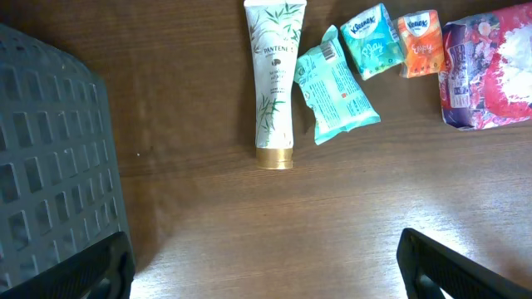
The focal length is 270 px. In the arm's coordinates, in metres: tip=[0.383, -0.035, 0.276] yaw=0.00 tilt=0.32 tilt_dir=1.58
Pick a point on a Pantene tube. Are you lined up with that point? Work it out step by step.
Pantene tube: at (274, 16)
Spot straight below the gripper: (266, 152)
Offset right in the image ~ 0.008 m
Offset up in the image ~ 0.165 m
Image right, in the arm's axes = (cos(yaw), sin(yaw)) = (cos(0.00), sin(0.00)) = (1.000, 0.000)
Image up, in the arm's axes = (-sin(yaw), cos(yaw)) = (0.000, 1.000)
Move = offset right * image right + offset up * image up = 0.008 * (1.000, 0.000) + 0.165 * (0.000, 1.000) = (0.008, 0.165) m
Target = tip + move = (0.383, -0.035) + (0.008, 0.165) = (0.391, 0.130) m
Length of the move = sqrt(0.008**2 + 0.165**2) = 0.165 m
Lined up (within 0.02 m)? 0.165 >= 0.02, so no
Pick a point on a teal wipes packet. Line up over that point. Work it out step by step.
Teal wipes packet: at (337, 100)
Spot straight below the gripper: (266, 152)
Offset right in the image ~ 0.085 m
Offset up in the image ~ 0.063 m
Image right, in the arm's axes = (cos(yaw), sin(yaw)) = (cos(0.00), sin(0.00)) = (1.000, 0.000)
Image up, in the arm's axes = (-sin(yaw), cos(yaw)) = (0.000, 1.000)
Move = offset right * image right + offset up * image up = 0.085 * (1.000, 0.000) + 0.063 * (0.000, 1.000) = (0.085, 0.063) m
Target = tip + move = (0.383, -0.035) + (0.085, 0.063) = (0.468, 0.028) m
Length of the move = sqrt(0.085**2 + 0.063**2) = 0.106 m
Lined up before moving (within 0.02 m)? 0.106 >= 0.02, so no
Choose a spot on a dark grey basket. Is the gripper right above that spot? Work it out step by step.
Dark grey basket: at (61, 200)
Spot straight below the gripper: (266, 152)
Offset right in the image ~ -0.185 m
Offset up in the image ~ -0.033 m
Image right, in the arm's axes = (cos(yaw), sin(yaw)) = (cos(0.00), sin(0.00)) = (1.000, 0.000)
Image up, in the arm's axes = (-sin(yaw), cos(yaw)) = (0.000, 1.000)
Move = offset right * image right + offset up * image up = -0.185 * (1.000, 0.000) + (-0.033) * (0.000, 1.000) = (-0.185, -0.033) m
Target = tip + move = (0.383, -0.035) + (-0.185, -0.033) = (0.198, -0.068) m
Length of the move = sqrt((-0.185)**2 + (-0.033)**2) = 0.188 m
Lined up (within 0.02 m)? 0.188 >= 0.02, so no
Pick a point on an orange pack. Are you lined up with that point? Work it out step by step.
Orange pack: at (418, 25)
Spot straight below the gripper: (266, 152)
Offset right in the image ~ 0.184 m
Offset up in the image ~ 0.157 m
Image right, in the arm's axes = (cos(yaw), sin(yaw)) = (cos(0.00), sin(0.00)) = (1.000, 0.000)
Image up, in the arm's axes = (-sin(yaw), cos(yaw)) = (0.000, 1.000)
Move = offset right * image right + offset up * image up = 0.184 * (1.000, 0.000) + 0.157 * (0.000, 1.000) = (0.184, 0.157) m
Target = tip + move = (0.383, -0.035) + (0.184, 0.157) = (0.567, 0.122) m
Length of the move = sqrt(0.184**2 + 0.157**2) = 0.242 m
Lined up (within 0.02 m)? 0.242 >= 0.02, so no
